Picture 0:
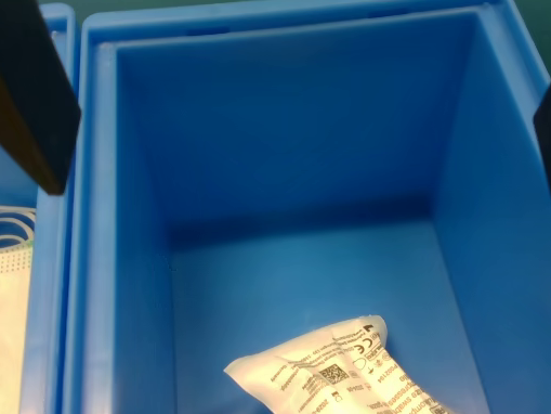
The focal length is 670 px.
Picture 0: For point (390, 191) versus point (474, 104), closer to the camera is point (474, 104).
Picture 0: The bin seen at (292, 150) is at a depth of 290 millimetres.
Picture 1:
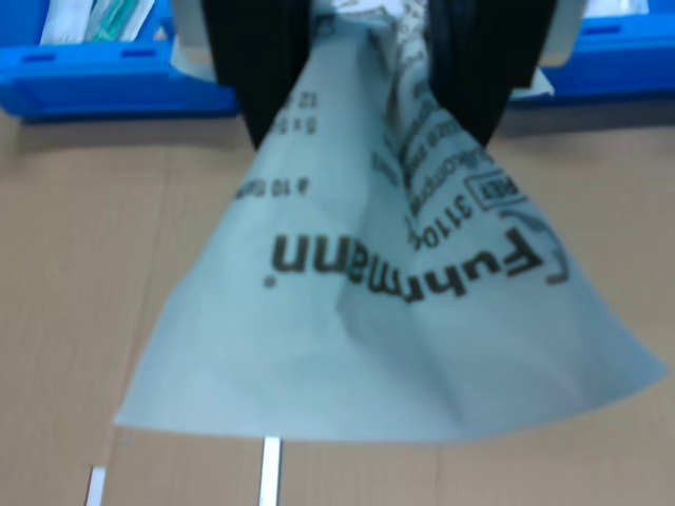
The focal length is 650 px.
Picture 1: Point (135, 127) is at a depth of 423 millimetres.
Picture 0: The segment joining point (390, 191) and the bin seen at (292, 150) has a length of 61 millimetres.
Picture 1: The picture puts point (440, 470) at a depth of 303 millimetres.
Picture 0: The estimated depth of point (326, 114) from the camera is 274 millimetres.
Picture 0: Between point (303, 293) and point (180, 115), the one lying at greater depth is point (303, 293).
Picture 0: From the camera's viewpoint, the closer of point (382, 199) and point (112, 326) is point (112, 326).
